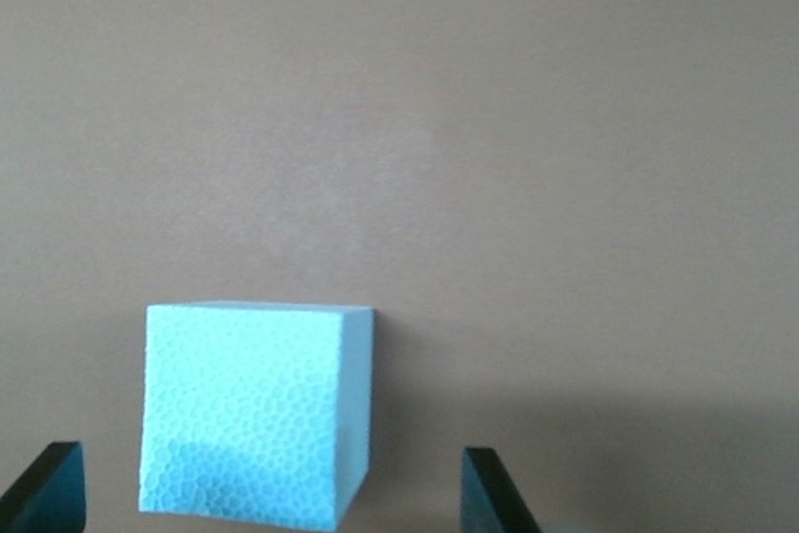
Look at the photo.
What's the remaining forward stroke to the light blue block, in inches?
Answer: 0.8 in
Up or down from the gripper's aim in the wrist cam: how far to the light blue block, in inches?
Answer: up 0.5 in
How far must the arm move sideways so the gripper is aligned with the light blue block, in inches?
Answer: left 0.3 in
